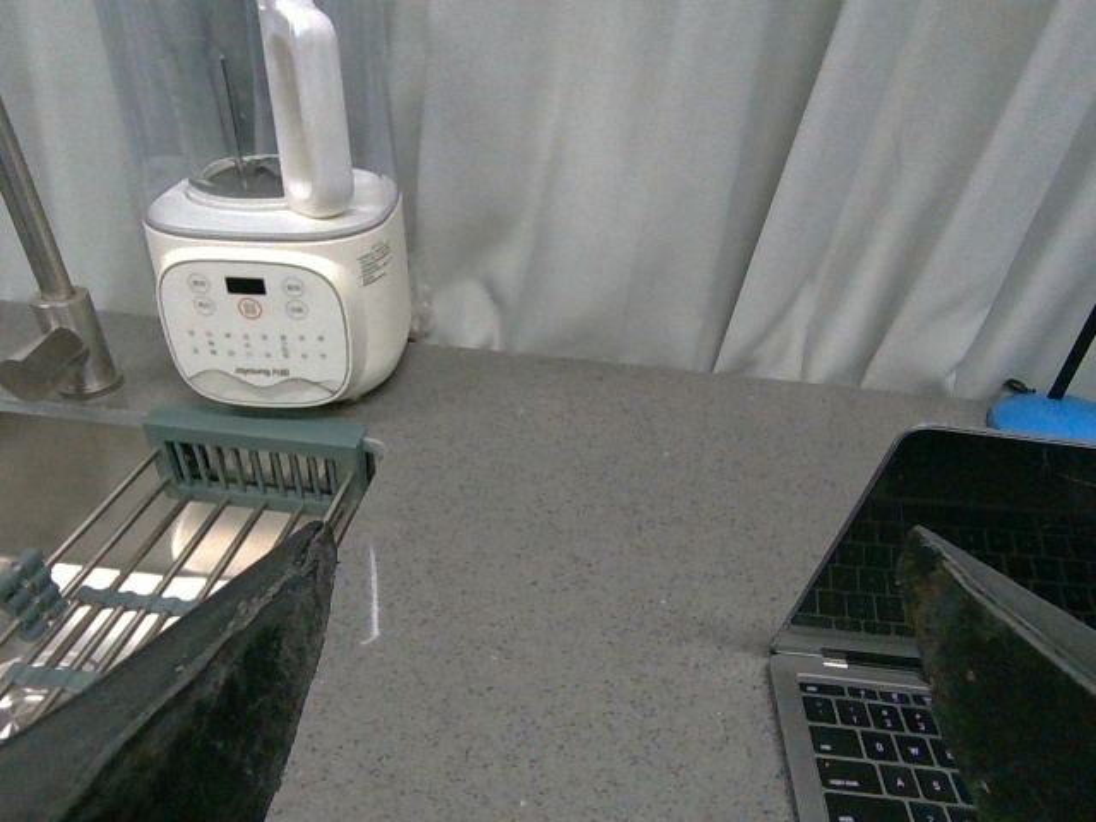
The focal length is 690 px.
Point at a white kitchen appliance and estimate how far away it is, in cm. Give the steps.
Pixel: (279, 252)
Edge pixels: (146, 220), (396, 189)
Apparent span = sqrt((396 - 146)**2 + (220 - 189)**2) = 252 px
Actual span ~ 20.4 cm
Distance = focal length * actual span / apparent span = 690 * 20.4 / 252 = 55.9 cm
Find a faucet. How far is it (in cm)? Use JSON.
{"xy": [65, 360], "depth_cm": 58.0}
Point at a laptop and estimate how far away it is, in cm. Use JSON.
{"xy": [1006, 497], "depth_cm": 30.5}
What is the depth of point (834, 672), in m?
0.423
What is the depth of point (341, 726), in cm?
37.5
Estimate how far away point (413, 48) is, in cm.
61.7
